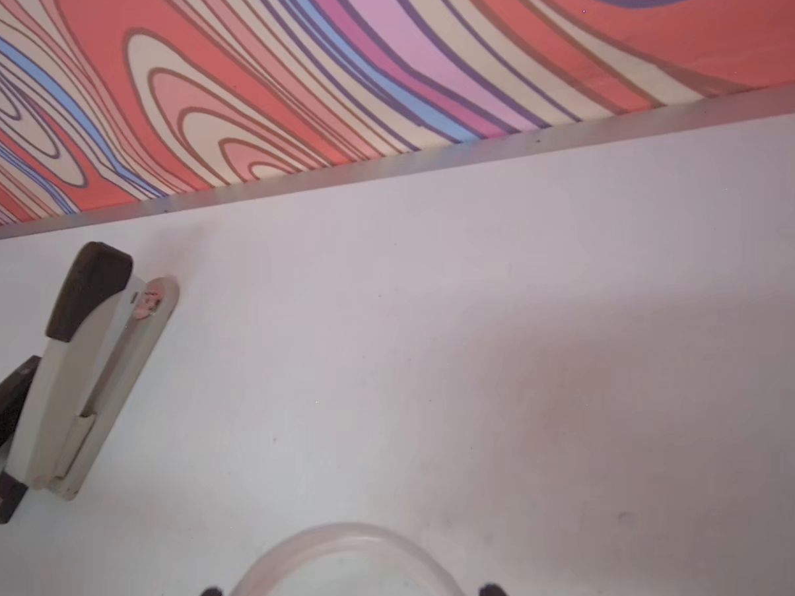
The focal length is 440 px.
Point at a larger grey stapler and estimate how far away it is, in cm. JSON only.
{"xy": [28, 440], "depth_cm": 26.9}
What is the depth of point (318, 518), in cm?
21.3
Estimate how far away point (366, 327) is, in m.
0.249
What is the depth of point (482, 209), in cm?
25.0
